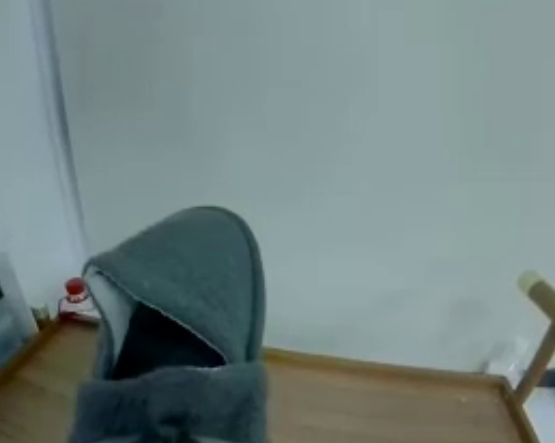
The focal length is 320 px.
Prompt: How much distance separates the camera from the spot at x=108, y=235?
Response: It's roughly 51.2 centimetres from the lens.

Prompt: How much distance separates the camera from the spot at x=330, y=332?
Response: It's roughly 58.4 centimetres from the lens.

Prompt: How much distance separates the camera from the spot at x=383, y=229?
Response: It's roughly 51.7 centimetres from the lens.

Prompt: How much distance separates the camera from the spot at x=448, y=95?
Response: It's roughly 45.0 centimetres from the lens.

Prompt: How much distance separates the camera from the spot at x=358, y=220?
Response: It's roughly 51.2 centimetres from the lens.

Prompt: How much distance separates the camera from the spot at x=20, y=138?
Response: It's roughly 37.7 centimetres from the lens.

